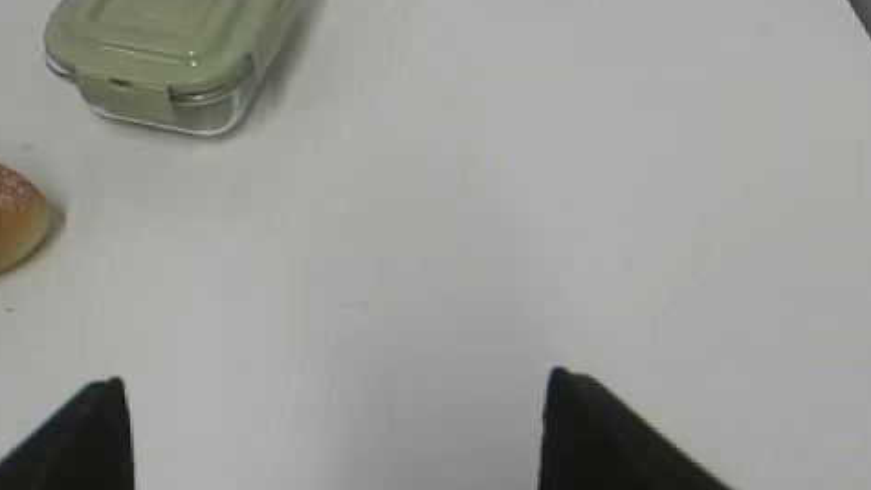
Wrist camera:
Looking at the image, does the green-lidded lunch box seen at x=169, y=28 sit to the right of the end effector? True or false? false
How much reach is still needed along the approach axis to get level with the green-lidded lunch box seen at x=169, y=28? 32.2 cm
